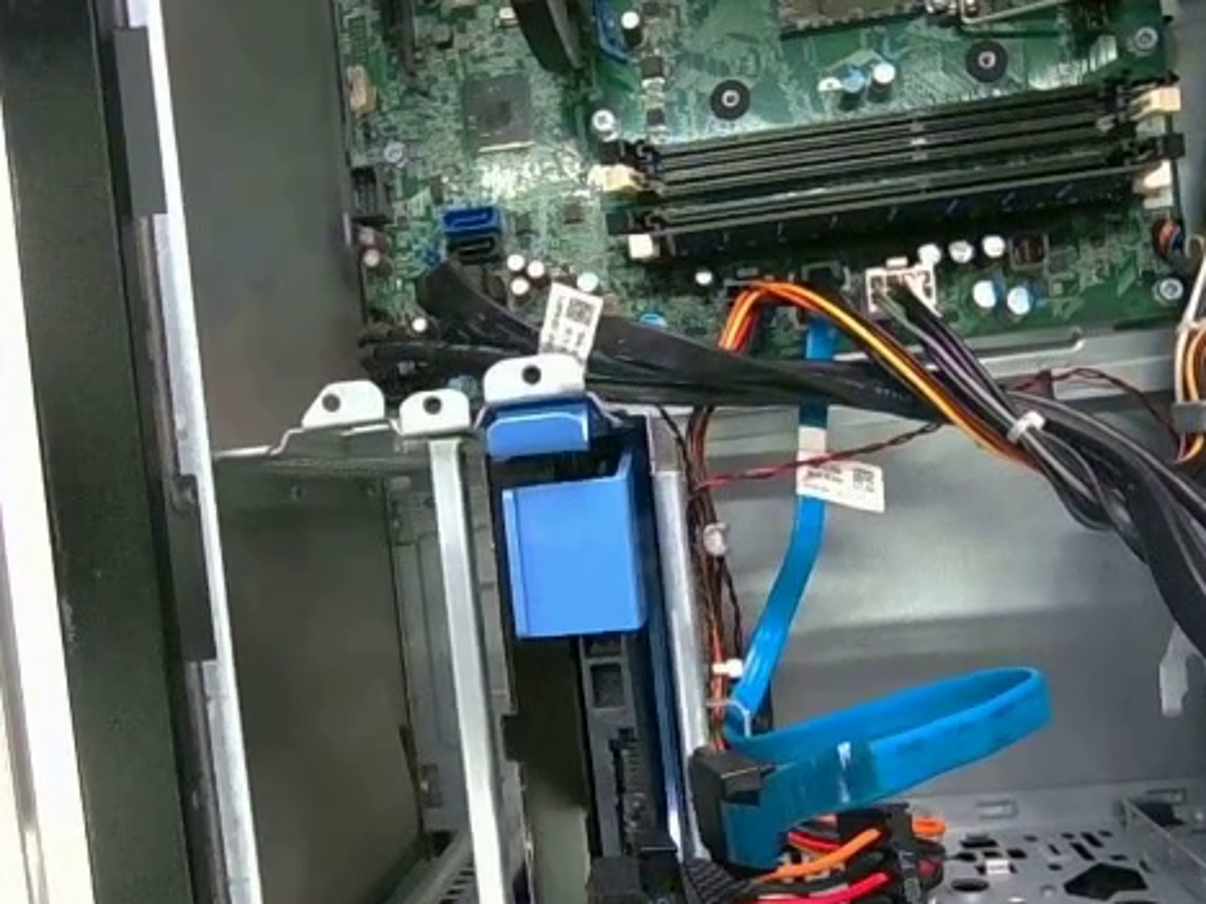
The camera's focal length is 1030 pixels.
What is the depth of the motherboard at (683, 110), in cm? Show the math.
True size ≈ 24.1 cm
Edge pixels: (349, 110), (1173, 110)
Apparent size = 1173 - 349 = 824 px
Depth = focal length * true size / apparent size = 1030 * 24.1 / 824 = 30.1 cm
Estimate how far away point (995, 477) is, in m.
0.319
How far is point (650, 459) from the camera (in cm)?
18.8
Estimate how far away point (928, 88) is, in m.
0.300
